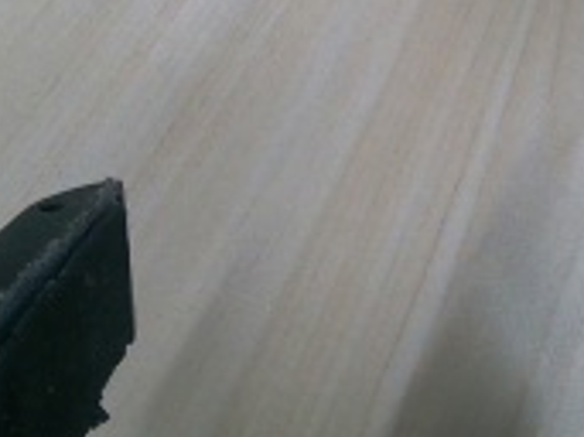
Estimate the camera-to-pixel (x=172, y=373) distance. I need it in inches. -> roughly 5.0 inches
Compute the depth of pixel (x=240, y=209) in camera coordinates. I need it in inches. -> roughly 5.4 inches
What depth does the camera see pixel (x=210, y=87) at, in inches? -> roughly 5.6 inches
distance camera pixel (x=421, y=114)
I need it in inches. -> roughly 5.7 inches
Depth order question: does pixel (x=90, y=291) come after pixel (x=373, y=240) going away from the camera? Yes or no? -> no
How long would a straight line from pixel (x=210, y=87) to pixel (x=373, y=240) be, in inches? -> roughly 1.7 inches
